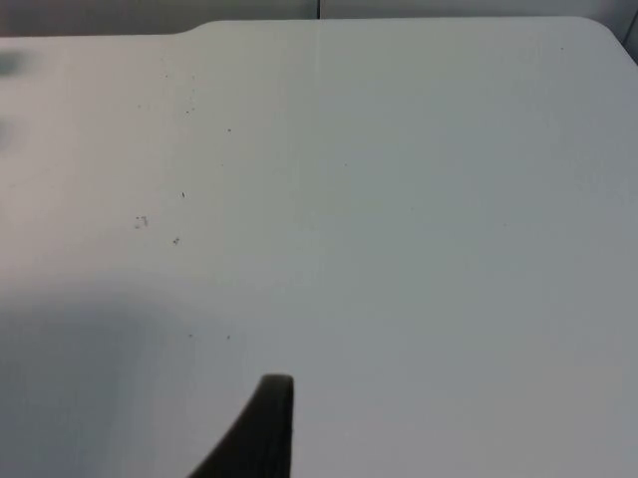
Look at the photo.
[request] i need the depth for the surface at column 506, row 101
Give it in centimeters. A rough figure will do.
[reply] 64 cm
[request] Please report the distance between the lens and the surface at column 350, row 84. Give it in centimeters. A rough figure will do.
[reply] 65 cm
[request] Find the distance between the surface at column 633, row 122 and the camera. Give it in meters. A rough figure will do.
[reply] 0.62 m
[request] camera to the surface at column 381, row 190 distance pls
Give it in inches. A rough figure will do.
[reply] 22 in
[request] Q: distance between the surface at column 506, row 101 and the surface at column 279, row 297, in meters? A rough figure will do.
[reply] 0.35 m
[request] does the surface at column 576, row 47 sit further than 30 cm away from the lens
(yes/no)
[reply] yes
